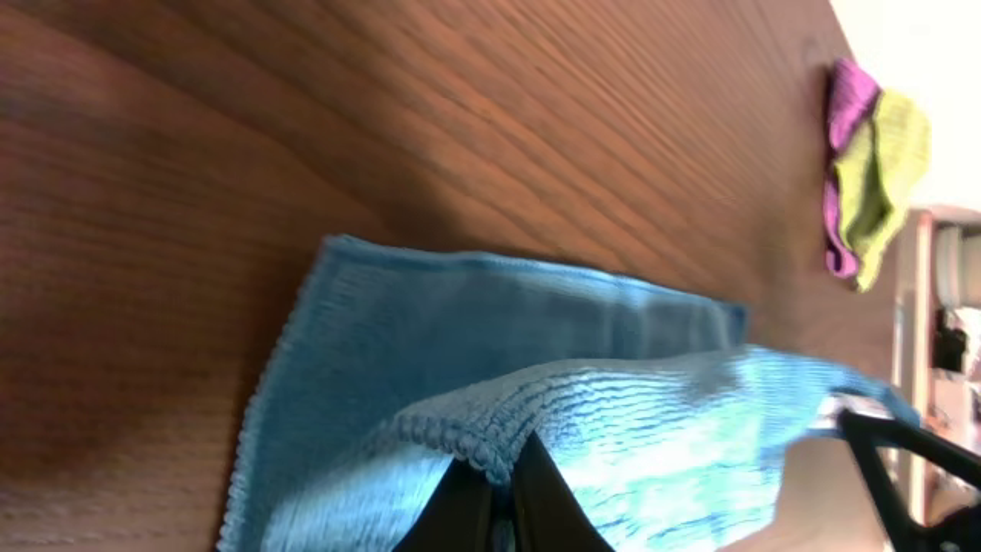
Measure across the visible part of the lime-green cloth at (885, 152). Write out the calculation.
Real size ≈ 16.5 cm
Edge pixels: (845, 245), (909, 100)
Apparent size = √((909 − 845)² + (245 − 100)²) = 158 px
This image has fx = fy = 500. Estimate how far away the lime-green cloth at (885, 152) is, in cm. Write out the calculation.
Depth = focal length × real size ÷ apparent size = 500 × 16.5 ÷ 158 = 52.2 cm
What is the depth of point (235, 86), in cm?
11.7
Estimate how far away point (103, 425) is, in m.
0.10
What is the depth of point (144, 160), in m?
0.10
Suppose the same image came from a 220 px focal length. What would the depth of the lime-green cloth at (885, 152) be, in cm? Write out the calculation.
Depth = focal length × real size ÷ apparent size = 220 × 16.5 ÷ 158 = 23.0 cm
